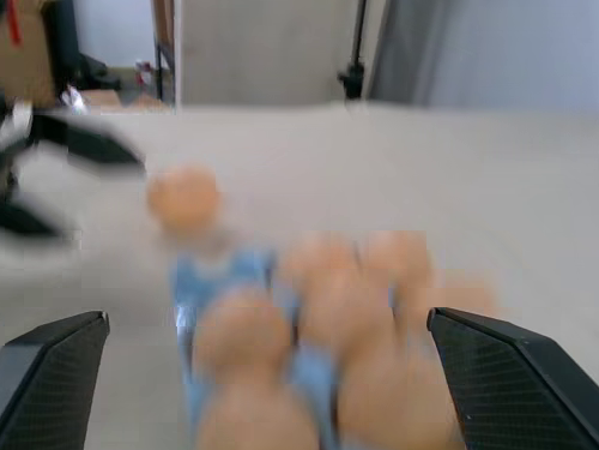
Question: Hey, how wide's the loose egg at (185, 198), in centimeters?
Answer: 5.0

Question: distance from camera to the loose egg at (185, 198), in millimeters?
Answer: 317

